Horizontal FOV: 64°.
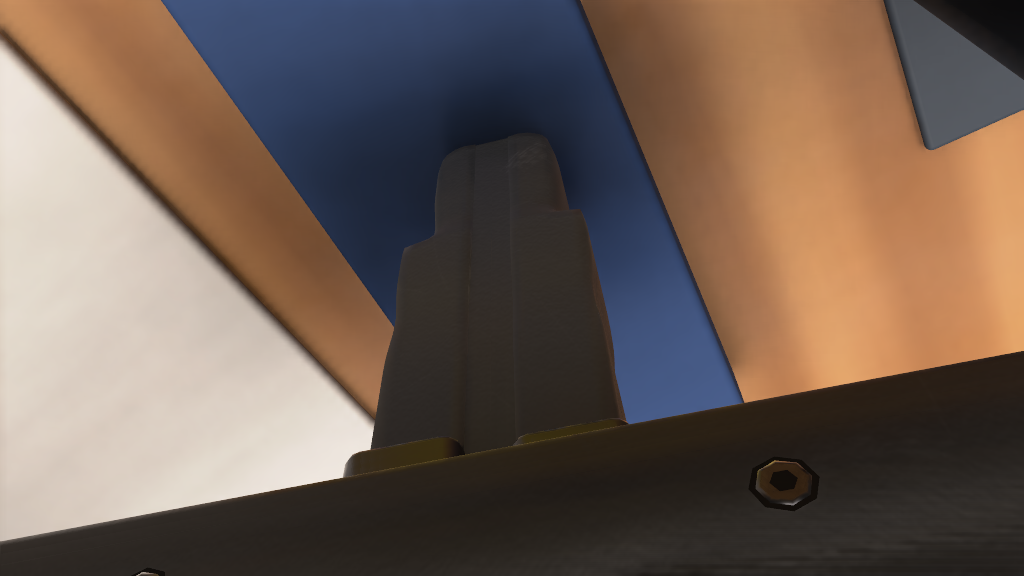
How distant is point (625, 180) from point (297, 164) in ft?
0.20

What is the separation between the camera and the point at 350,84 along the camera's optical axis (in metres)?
0.14

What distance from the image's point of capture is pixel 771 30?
0.529ft

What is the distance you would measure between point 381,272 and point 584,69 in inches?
2.19

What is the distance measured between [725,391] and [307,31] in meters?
0.12

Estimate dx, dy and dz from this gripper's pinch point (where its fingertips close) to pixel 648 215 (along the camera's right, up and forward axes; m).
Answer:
(0.027, -0.005, 0.004)

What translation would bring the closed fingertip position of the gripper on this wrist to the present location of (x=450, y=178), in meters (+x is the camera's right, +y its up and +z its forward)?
(-0.009, 0.000, -0.015)

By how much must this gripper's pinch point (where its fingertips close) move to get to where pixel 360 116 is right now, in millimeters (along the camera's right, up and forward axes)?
(-25, 11, -9)

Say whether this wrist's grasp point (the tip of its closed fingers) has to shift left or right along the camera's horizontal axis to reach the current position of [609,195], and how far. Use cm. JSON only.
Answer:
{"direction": "right", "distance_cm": 1.9}

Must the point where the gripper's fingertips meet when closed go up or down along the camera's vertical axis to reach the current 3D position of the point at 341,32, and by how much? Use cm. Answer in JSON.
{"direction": "up", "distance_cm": 2.3}

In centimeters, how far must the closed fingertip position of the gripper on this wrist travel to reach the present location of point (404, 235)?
2.2

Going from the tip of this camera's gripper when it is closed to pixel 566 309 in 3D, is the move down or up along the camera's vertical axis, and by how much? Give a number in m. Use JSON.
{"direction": "down", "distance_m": 0.021}

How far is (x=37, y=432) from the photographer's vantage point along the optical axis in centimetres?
21.4

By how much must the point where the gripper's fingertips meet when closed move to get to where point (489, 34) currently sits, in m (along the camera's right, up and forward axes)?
(-0.003, 0.023, -0.017)

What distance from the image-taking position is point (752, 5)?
15.8cm

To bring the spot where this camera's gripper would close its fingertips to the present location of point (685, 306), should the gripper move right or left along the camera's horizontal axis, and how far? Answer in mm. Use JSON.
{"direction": "right", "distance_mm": 37}

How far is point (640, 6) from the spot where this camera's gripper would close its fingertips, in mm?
44

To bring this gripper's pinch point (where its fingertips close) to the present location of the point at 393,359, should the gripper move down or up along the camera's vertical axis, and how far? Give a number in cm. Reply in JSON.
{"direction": "down", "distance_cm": 2.7}

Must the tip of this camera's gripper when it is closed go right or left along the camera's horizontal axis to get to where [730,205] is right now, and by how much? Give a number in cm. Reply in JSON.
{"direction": "right", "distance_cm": 5.0}

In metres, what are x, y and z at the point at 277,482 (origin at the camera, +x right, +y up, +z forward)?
(-0.065, -0.054, 0.228)
